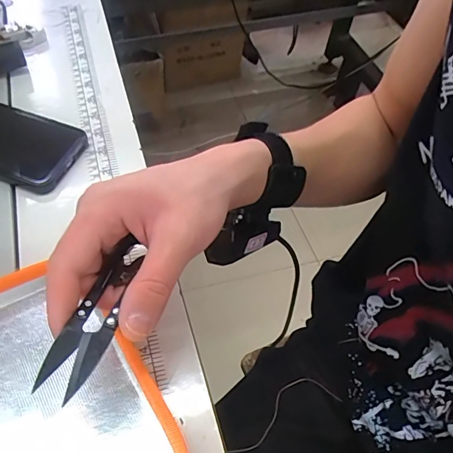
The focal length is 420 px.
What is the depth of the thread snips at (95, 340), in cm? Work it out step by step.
Opposite edges: (132, 235), (33, 393)
True span ≈ 10.1 cm
Span in the image = √((132 - 33)² + (393 - 235)²) = 186 px
Distance from the camera = focal length × true span / span in the image = 420 × 10.1 / 186 = 22.8 cm
